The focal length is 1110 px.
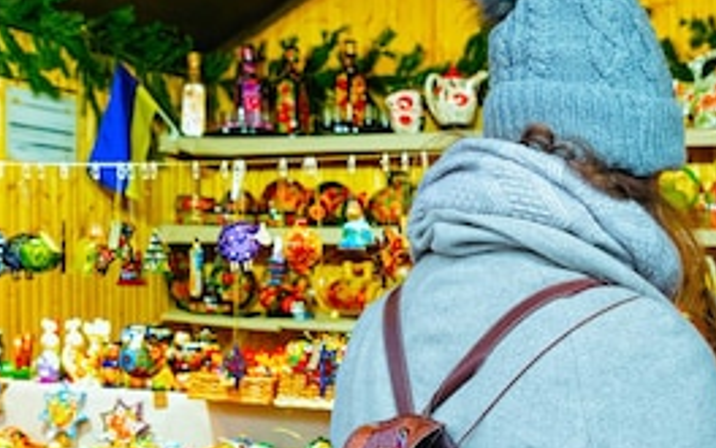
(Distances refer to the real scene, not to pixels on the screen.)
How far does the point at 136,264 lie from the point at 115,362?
0.88m

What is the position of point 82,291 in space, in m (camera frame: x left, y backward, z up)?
(1.31, -5.65, -0.34)

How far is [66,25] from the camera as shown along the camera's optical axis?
556 cm

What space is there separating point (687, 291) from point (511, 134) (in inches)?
11.1

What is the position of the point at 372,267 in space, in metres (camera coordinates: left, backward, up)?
(-0.07, -5.05, -0.20)

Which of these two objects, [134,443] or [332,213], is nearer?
[134,443]

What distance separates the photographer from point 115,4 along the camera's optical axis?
5849 mm

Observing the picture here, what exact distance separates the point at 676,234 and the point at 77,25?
4.80 meters

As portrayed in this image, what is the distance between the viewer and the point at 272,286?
519cm

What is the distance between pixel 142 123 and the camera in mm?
6314

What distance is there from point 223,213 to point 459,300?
4208 millimetres

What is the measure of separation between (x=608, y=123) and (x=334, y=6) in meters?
5.33

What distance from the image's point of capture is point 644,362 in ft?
3.25

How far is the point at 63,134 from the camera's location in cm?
582

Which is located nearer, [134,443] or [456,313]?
[456,313]

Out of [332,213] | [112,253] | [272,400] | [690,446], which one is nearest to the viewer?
[690,446]

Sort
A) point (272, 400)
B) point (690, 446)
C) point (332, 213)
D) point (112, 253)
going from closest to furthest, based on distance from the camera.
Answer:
point (690, 446) < point (272, 400) < point (112, 253) < point (332, 213)

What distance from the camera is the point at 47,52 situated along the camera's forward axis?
5570 mm

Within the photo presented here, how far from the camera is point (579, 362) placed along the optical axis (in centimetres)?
101

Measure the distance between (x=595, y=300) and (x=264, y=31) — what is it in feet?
18.5

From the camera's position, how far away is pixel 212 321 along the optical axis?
5.38m

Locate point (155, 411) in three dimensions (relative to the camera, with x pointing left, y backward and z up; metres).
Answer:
(0.56, -3.22, -0.53)

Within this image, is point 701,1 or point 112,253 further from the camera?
point 701,1
